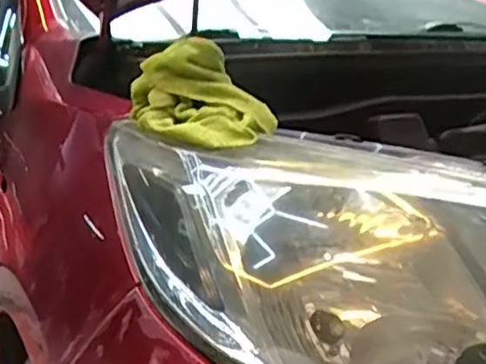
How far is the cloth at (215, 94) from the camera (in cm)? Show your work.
Opposite edges: (129, 116), (275, 116)
Real size ≈ 12.1 cm
Size in the image = 275 - 129 = 146 px
Focal length ≈ 650 px
Depth = focal length × real size / size in the image = 650 × 12.1 / 146 = 53.9 cm
